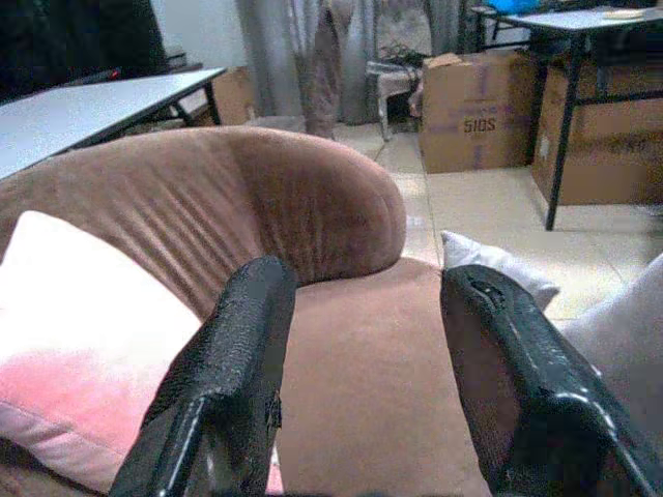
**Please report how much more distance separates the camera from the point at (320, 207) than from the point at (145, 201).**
about 15.7 cm

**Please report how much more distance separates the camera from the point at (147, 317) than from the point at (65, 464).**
about 10.3 cm

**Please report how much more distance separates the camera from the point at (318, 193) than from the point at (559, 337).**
about 75.3 cm

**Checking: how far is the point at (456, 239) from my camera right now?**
about 95.2 cm

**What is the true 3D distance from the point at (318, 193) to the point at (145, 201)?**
about 30.9 cm

